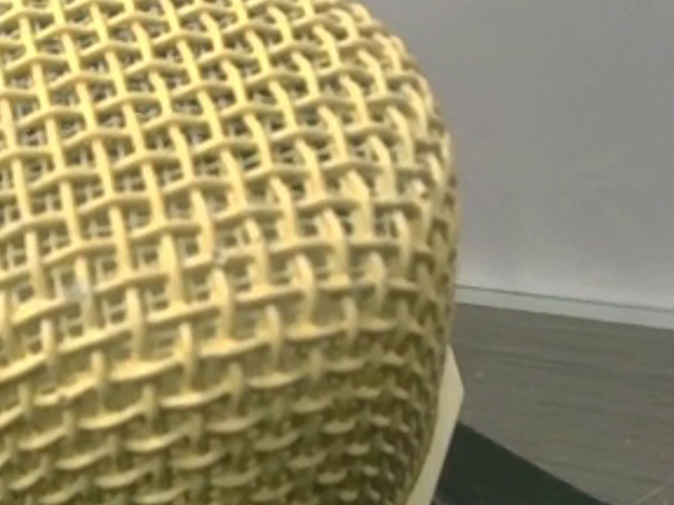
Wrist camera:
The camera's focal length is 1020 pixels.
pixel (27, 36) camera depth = 6.7 cm
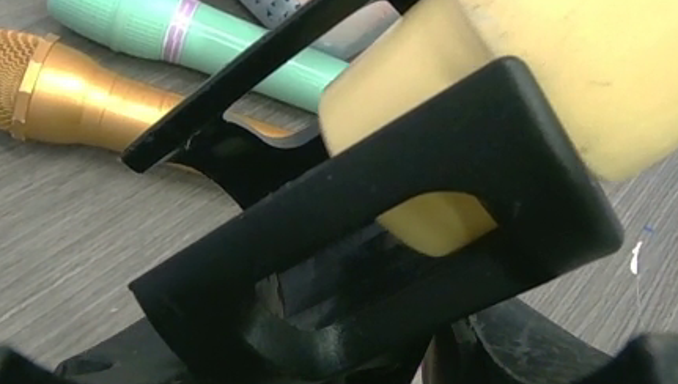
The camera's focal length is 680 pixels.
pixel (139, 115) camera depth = 30.7 cm
